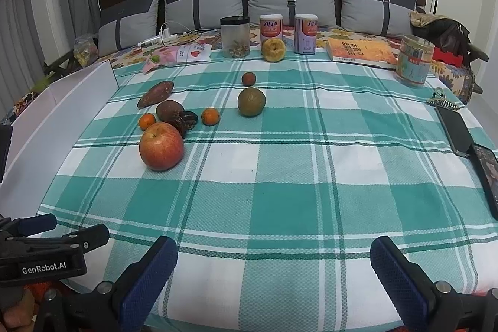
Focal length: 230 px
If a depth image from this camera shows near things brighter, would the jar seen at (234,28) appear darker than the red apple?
yes

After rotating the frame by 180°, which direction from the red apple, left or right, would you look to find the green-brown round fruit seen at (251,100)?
left

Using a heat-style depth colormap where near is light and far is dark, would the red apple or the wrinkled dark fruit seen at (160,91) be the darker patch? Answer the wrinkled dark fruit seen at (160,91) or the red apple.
the wrinkled dark fruit

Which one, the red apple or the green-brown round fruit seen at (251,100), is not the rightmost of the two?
the red apple

